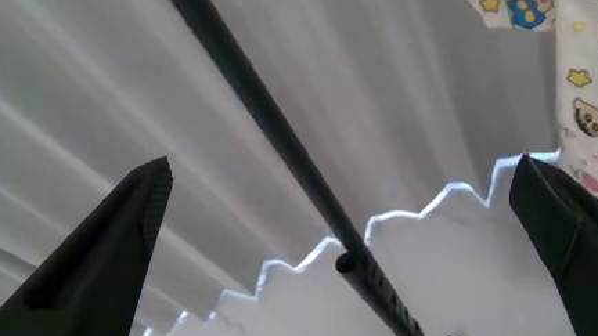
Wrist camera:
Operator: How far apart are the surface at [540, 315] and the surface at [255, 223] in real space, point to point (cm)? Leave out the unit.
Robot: 74.9
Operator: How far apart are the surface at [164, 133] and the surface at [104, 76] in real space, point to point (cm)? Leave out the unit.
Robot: 17.7
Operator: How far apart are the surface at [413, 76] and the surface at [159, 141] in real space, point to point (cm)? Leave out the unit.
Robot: 60.3
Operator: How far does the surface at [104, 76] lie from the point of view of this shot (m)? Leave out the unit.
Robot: 0.914
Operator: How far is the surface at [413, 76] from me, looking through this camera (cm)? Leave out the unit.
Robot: 104.4
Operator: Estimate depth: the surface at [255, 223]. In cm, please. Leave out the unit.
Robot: 127.0
